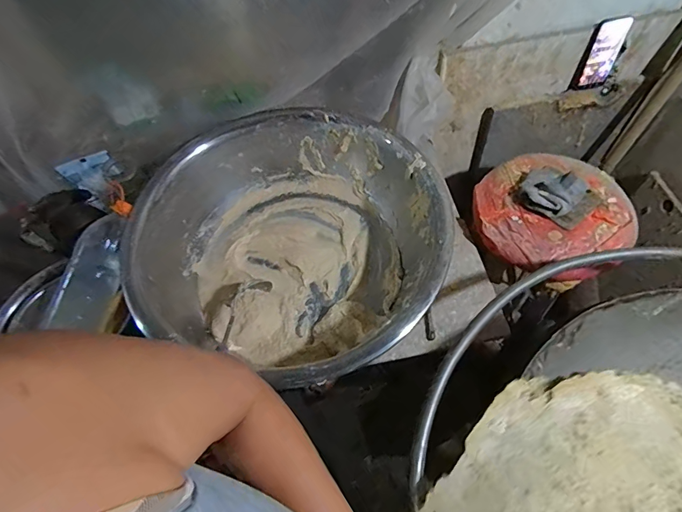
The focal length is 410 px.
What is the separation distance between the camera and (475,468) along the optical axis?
498 millimetres

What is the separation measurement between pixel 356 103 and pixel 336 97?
0.045 m

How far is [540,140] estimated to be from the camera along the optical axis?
1.096 m

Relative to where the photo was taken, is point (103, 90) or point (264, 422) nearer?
point (264, 422)

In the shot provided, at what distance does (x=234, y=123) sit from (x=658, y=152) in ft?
3.508

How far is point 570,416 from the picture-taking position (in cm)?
52.1

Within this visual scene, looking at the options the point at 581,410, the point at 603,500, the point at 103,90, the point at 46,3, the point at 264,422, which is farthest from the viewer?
the point at 103,90

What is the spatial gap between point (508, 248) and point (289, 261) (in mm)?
467

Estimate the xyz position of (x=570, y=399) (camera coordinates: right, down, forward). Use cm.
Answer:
(29.8, 18.6, 52.9)

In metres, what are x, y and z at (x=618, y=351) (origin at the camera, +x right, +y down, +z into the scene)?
(0.379, 0.130, 0.556)

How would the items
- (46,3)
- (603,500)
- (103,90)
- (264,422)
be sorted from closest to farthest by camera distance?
(264,422) < (603,500) < (46,3) < (103,90)

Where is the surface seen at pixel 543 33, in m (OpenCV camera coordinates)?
(0.445, -0.490, 0.895)

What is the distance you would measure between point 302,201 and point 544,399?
2.174 ft

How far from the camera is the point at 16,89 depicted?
2.808ft

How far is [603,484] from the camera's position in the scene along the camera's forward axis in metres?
0.481

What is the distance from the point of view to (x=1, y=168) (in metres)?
1.002

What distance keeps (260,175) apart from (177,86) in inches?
10.19

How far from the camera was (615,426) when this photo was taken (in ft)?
1.680

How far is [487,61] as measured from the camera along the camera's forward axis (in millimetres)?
919

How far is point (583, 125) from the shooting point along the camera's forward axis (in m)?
1.083

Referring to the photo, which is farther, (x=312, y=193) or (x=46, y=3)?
(x=312, y=193)

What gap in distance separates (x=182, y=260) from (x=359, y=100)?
1.693ft

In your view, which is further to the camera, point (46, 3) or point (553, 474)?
point (46, 3)
